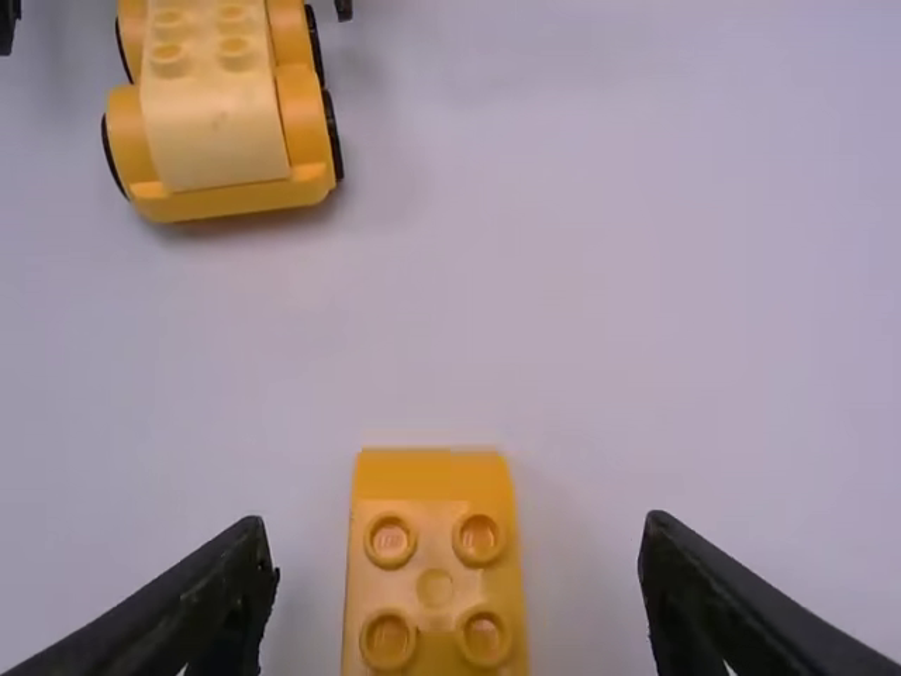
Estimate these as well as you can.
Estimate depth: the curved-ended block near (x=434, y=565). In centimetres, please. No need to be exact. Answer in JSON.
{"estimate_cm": 10}
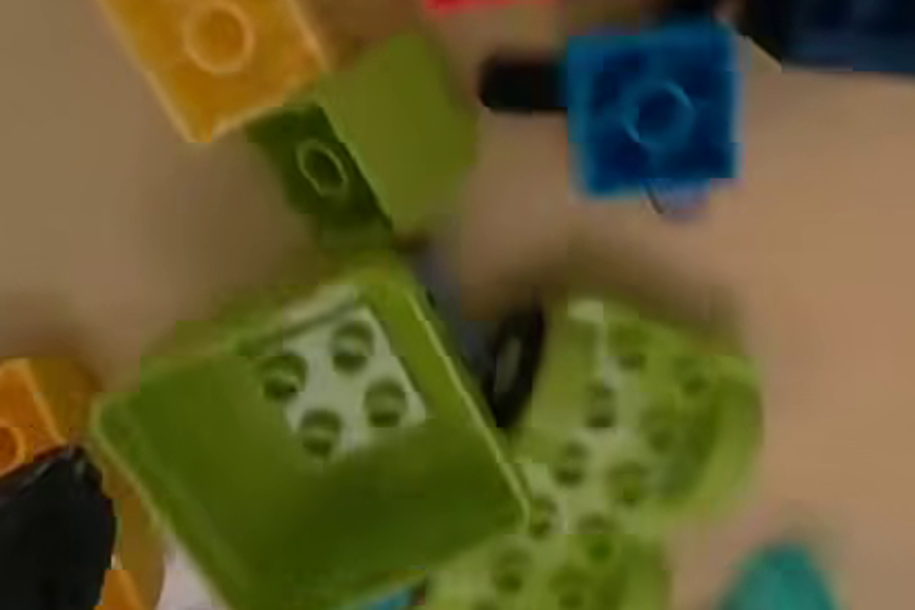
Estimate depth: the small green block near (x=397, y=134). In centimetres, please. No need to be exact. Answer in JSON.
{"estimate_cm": 18}
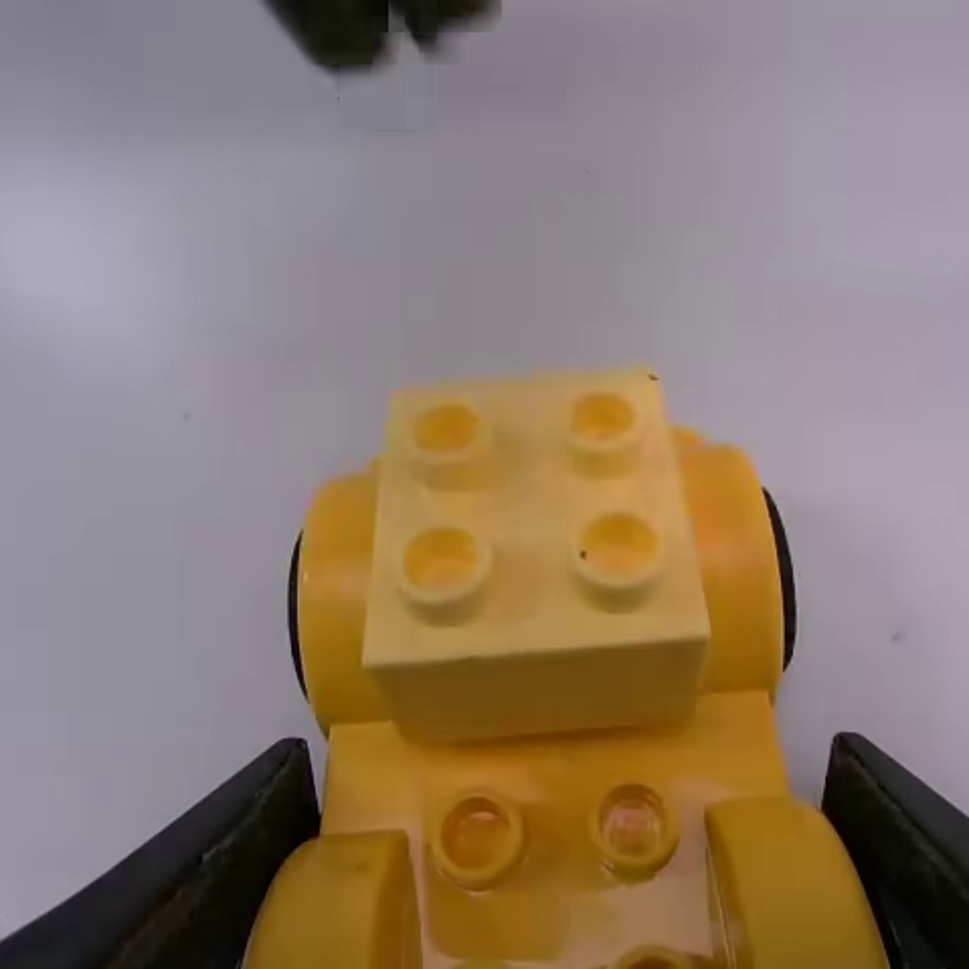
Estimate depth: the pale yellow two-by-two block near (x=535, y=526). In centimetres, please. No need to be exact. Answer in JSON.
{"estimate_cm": 8}
